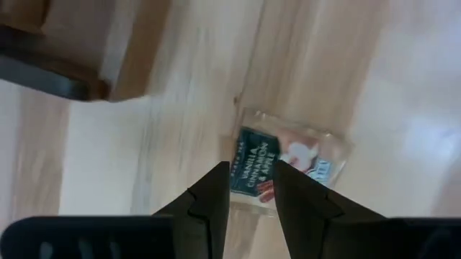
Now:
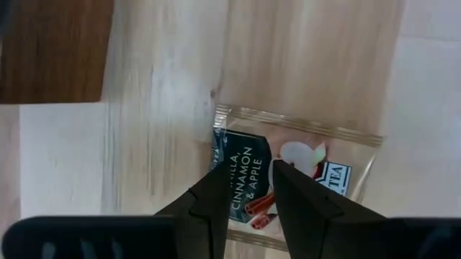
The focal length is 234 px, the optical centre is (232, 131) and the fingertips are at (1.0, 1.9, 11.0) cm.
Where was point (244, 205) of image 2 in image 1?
[256, 184]
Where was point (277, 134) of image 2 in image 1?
[286, 136]
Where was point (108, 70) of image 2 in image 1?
[154, 70]
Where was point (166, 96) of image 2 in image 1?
[200, 98]
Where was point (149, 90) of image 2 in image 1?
[186, 92]
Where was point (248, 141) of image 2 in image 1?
[265, 139]
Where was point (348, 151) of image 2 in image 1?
[332, 152]
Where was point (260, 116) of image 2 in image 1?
[275, 121]
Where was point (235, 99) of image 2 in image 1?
[253, 105]
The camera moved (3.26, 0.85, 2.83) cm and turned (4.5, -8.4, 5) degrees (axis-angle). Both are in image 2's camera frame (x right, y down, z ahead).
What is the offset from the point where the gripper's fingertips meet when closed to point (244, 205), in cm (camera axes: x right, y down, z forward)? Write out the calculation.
In image 1: (256, 184)
Lens distortion: small
Without the rotation = (256, 184) rotated by (-4.5, 8.4, -5) degrees = (298, 202)
Shift in x = 298 - 244 = 54 px
Pixels from centre = 298 - 232 = 66 px
Depth = (focal length · move right - pixels from centre · move ahead) / shift = (234 · 3.26 - 66 · 2.83) / 54 = (762.84 - 186.78) / 54 = 576.06 / 54 = 10.7 cm
Right of the camera = (x - centre x) · depth / focal length = (244 - 232) · 10.7 / 234 = 0.5 cm
Down from the camera = (y - centre y) · depth / focal length = (205 - 131) · 10.7 / 234 = 3.4 cm
Offset = (right, down, depth) - fingertips = (0.5, 3.4, 10.7) - (1.0, 1.9, 11.0) = (-0.5, 1.5, -0.3) cm
Between the fingers? maybe
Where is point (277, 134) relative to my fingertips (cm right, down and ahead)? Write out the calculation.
In image 1: (286, 136)
Lens distortion: small
Without the rotation = (286, 136) rotated by (-4.5, 8.4, -5) degrees = (325, 149)
Shift in x = 325 - 277 = 48 px
Pixels from centre = 325 - 232 = 93 px
Depth = (focal length · move right - pixels from centre · move ahead) / shift = (234 · 3.26 - 93 · 2.83) / 48 = (762.84 - 263.19) / 48 = 499.65 / 48 = 10.4 cm
Right of the camera = (x - centre x) · depth / focal length = (277 - 232) · 10.4 / 234 = 2.0 cm
Down from the camera = (y - centre y) · depth / focal length = (134 - 131) · 10.4 / 234 = 0.1 cm
Offset = (right, down, depth) - fingertips = (2.0, 0.1, 10.4) - (1.0, 1.9, 11.0) = (1.0, -1.8, -0.6) cm
Between the fingers? no
